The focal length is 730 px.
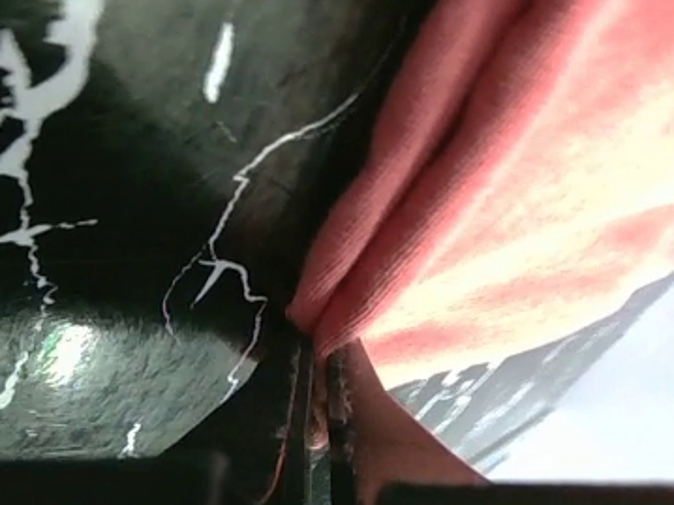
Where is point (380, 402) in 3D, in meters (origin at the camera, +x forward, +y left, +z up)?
(0.101, -0.006, -0.021)

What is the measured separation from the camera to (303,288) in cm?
12.8

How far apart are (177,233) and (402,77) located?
3.9 centimetres

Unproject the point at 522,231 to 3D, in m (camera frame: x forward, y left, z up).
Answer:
(0.141, -0.036, 0.004)

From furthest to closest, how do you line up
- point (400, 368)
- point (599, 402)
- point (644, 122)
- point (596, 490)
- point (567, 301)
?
point (599, 402) > point (567, 301) > point (400, 368) > point (644, 122) > point (596, 490)

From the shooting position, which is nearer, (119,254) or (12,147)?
(12,147)

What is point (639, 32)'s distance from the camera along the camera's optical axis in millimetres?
116

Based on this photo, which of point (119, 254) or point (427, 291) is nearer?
point (119, 254)

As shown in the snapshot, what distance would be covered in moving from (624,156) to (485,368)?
208mm

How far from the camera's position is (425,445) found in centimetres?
8.7

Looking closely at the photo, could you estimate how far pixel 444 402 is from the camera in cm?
32.2

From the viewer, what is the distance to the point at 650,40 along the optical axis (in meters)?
0.118

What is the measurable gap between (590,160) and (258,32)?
0.250ft

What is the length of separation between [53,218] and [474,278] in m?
0.089

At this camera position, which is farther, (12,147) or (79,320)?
(79,320)

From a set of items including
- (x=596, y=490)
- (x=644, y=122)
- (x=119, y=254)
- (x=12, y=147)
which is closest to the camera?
(x=596, y=490)

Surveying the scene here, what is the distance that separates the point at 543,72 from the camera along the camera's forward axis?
0.335 ft

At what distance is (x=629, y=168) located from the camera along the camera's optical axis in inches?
5.62

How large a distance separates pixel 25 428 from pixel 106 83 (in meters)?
0.061

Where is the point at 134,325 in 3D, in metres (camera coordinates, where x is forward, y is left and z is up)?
(0.109, 0.030, -0.011)

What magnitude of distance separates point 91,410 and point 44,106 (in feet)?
0.210

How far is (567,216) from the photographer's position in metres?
0.145

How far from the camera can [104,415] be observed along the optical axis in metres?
0.123
